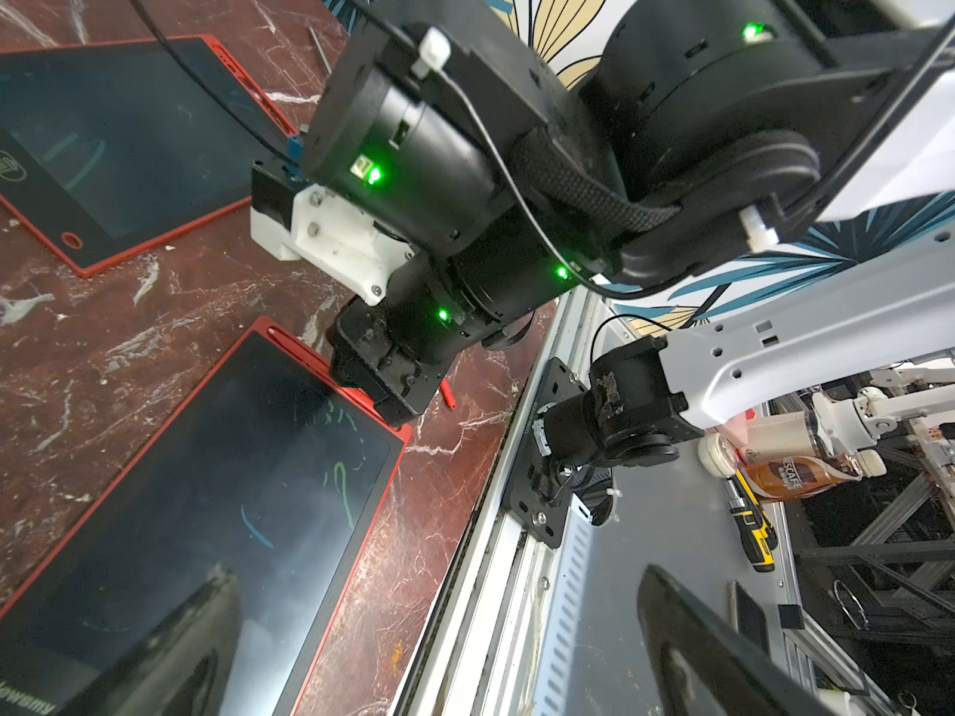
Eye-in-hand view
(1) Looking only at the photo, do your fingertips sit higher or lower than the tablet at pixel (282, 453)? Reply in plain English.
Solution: The fingertips are lower in the photo.
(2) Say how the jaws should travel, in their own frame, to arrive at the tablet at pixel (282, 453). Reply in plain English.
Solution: The gripper should go 103 mm to the left, 86 mm down and 148 mm forward.
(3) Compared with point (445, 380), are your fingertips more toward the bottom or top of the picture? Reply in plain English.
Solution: The fingertips are nearer the bottom of the picture than point (445, 380).
